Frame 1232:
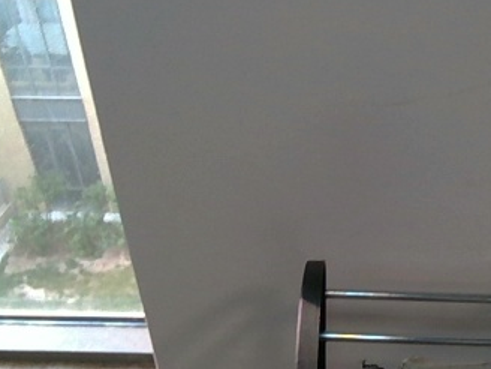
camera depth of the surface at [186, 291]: 24.0 in
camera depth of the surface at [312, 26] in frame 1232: 18.2 in
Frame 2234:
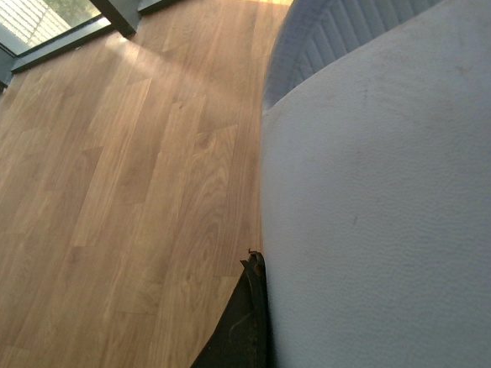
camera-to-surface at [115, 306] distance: 26.2 in
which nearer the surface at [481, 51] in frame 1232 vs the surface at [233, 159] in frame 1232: the surface at [481, 51] in frame 1232
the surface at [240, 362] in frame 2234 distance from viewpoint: 2.4 in
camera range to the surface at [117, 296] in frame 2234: 26.6 in
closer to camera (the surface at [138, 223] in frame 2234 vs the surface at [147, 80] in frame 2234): the surface at [138, 223] in frame 2234
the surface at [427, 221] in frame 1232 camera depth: 20.5 in
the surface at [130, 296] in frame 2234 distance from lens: 25.9 in
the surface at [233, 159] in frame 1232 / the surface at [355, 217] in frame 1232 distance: 4.7 in
